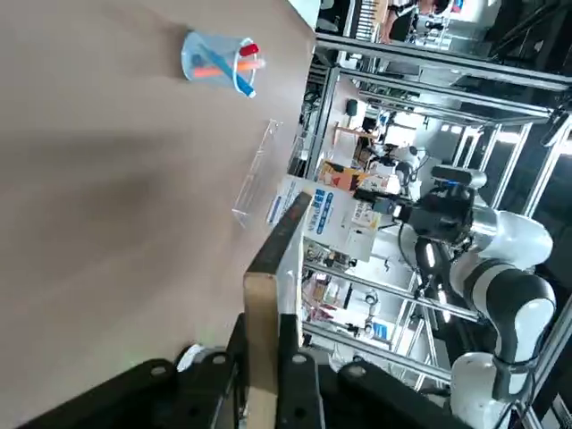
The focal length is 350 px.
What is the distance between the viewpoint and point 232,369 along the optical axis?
105 mm

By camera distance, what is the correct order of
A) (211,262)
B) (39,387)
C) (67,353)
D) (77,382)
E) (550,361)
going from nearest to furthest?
(39,387), (67,353), (77,382), (211,262), (550,361)

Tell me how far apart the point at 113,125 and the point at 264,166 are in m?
0.703

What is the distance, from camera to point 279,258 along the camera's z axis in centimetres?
13.8

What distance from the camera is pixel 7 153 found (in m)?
0.348

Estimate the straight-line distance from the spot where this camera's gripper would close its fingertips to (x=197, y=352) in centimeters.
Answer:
89.0

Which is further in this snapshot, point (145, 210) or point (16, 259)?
point (145, 210)

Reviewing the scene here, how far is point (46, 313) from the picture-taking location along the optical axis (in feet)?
1.479

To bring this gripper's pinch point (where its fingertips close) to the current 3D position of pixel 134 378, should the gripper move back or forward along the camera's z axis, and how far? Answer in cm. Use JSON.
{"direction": "back", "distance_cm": 5.7}

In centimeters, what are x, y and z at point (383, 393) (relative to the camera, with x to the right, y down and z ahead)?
(2.6, 4.7, 9.2)

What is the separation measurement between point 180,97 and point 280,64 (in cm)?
50.7

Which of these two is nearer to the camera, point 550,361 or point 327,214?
point 327,214

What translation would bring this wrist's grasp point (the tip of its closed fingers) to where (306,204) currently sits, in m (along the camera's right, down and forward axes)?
(0.021, -0.061, 0.083)

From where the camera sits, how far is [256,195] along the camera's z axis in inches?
44.98

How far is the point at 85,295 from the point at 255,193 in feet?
2.216

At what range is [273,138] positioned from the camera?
1155 millimetres

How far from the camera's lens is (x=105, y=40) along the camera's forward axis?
16.55 inches

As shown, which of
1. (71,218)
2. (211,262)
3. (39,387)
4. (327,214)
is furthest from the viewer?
(327,214)

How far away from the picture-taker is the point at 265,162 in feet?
3.770

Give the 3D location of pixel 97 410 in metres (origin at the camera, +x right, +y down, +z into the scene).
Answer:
(-0.047, 0.048, 0.086)

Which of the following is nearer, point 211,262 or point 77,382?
point 77,382

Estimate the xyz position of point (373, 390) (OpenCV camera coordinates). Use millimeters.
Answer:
(23, 46, 93)

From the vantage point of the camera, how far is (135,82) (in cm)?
48.8

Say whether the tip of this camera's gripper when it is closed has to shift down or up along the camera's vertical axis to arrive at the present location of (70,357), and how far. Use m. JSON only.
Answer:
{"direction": "down", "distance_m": 0.156}

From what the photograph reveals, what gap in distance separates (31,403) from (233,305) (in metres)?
0.788

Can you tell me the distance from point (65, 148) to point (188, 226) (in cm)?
36.2

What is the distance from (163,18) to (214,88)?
203mm
